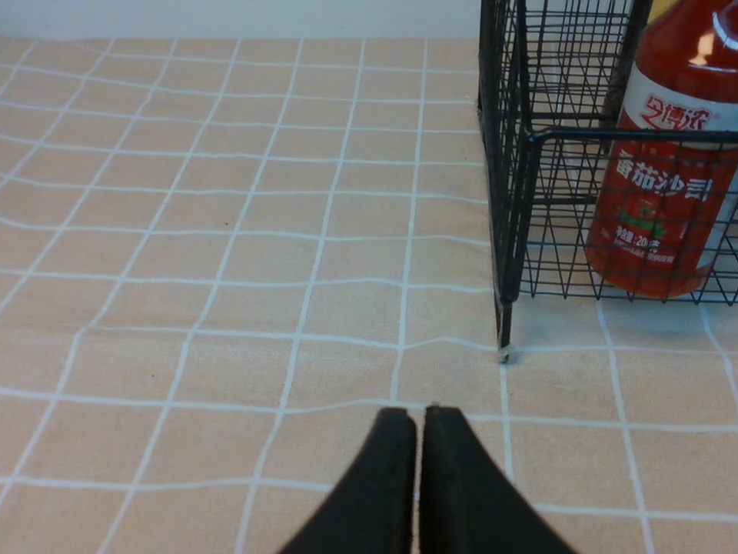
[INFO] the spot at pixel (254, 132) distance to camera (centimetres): 47.5
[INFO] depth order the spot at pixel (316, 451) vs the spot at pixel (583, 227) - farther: spot at pixel (583, 227)
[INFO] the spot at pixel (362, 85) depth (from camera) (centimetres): 52.8
